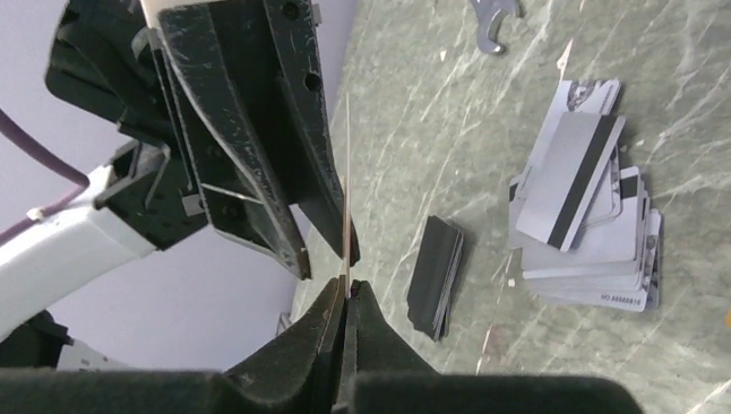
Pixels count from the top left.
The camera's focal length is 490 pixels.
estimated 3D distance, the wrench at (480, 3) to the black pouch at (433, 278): 10 inches
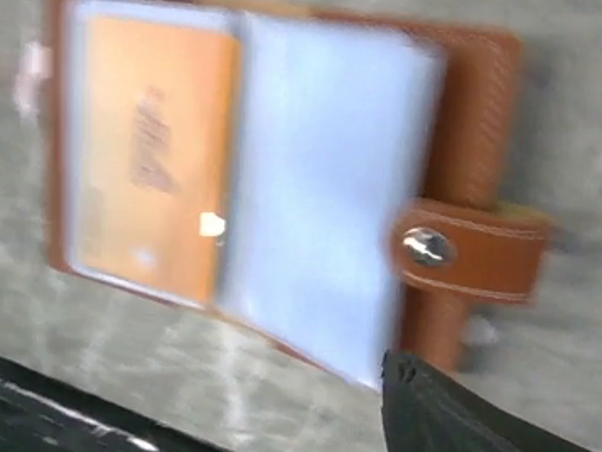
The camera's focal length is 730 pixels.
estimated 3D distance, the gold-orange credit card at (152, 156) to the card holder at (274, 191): 2 inches
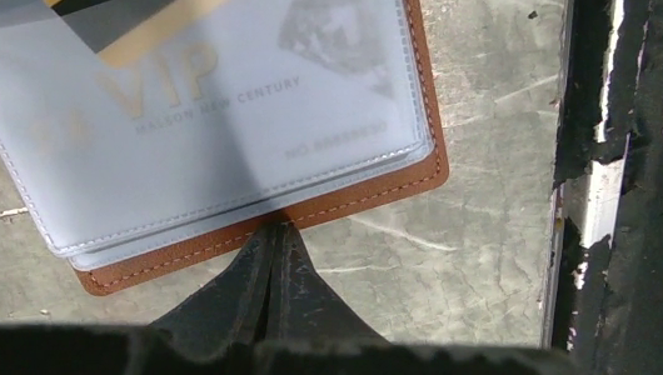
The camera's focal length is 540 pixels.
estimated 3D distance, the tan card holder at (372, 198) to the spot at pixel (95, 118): 3 inches
